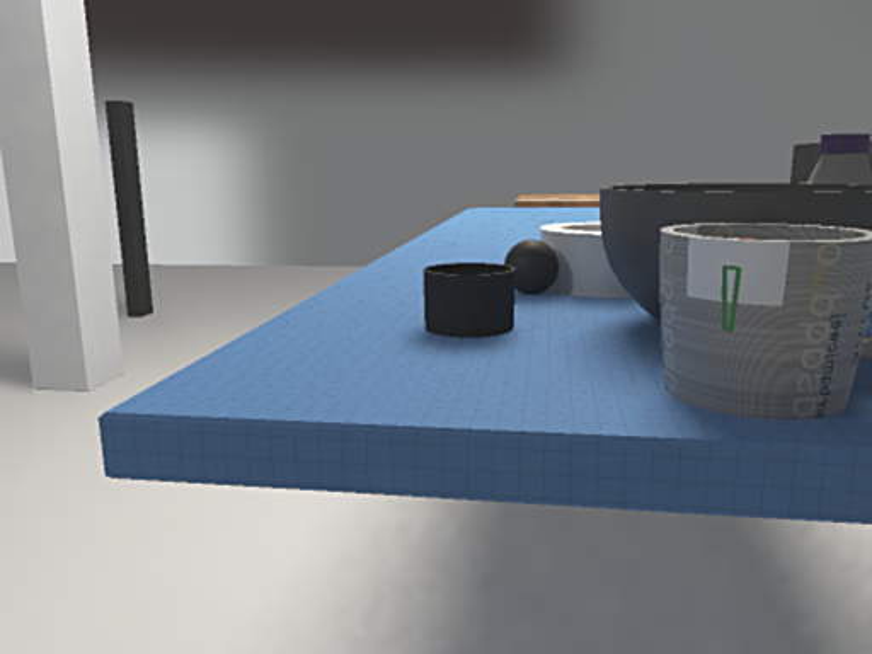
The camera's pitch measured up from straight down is 77°.
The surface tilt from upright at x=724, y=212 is 1°.
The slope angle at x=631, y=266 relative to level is 68°.
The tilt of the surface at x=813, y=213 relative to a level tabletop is 89°.
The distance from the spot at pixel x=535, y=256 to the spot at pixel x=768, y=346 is 27.3 centimeters.
